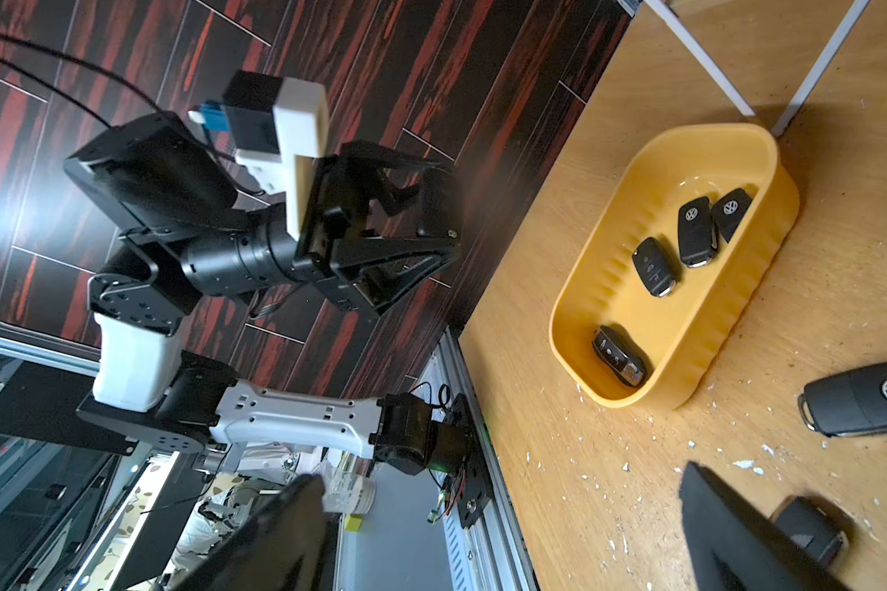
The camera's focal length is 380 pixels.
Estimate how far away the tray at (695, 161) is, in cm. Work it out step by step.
Actual span ≈ 16.3 cm
Edges: (600, 218), (745, 303)
Span in the image = √((745 − 600)² + (303 − 218)²) = 168 px
Depth = focal length × actual span / span in the image = 380 × 16.3 / 168 = 36.9 cm
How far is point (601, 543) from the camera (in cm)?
34.6
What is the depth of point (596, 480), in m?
0.374
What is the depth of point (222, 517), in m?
2.008
